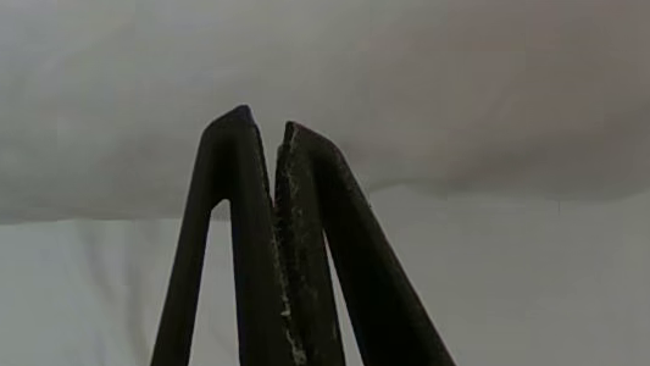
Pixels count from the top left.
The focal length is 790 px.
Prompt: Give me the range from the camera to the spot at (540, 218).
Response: 25.8 centimetres.

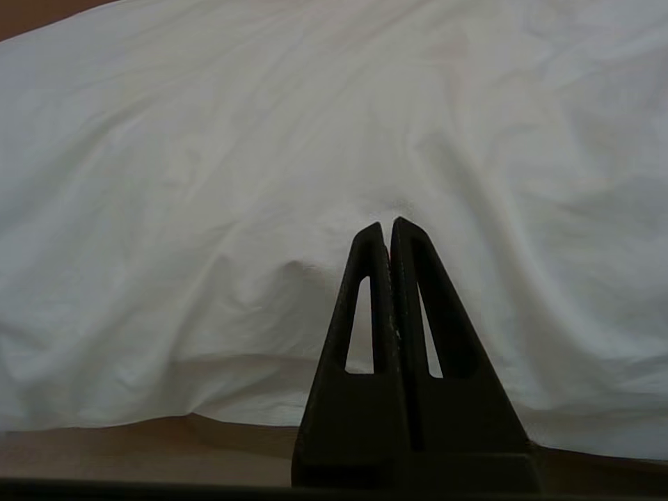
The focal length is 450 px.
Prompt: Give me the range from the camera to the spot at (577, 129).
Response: 30.7 centimetres.

